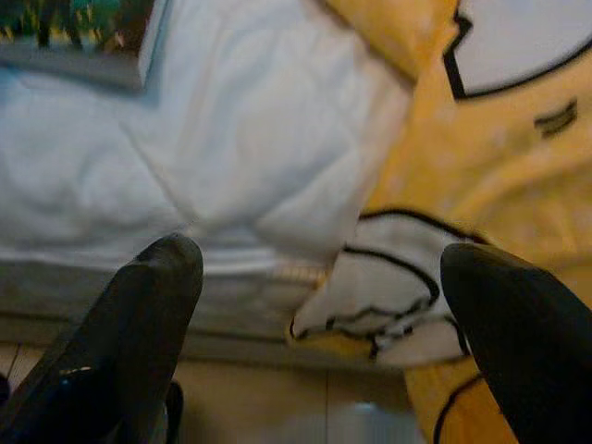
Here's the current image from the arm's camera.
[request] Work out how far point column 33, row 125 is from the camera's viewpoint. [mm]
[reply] 210mm from the camera.
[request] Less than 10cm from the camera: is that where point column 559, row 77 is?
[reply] no
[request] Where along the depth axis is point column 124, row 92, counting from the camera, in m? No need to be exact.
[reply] The depth is 0.22m.
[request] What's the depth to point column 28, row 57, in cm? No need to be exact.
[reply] It's roughly 21cm from the lens.
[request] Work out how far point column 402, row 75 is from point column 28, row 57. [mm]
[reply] That's roughly 218mm.
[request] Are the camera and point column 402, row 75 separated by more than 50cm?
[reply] no
